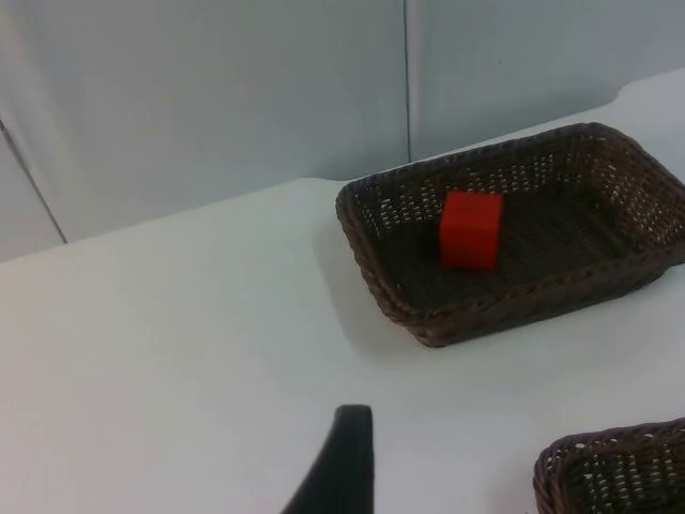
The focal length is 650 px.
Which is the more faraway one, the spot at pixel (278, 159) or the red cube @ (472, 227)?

The spot at pixel (278, 159).

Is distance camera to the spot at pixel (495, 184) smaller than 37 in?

Yep.

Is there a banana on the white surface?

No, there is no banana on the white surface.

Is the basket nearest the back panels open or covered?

It is open at the top, with no lid on it.

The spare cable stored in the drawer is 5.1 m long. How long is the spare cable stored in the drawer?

The spare cable is 5.1 m long.

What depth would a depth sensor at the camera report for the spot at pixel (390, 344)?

22.4 in.

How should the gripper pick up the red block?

Grip opposite sides, lift straight up.

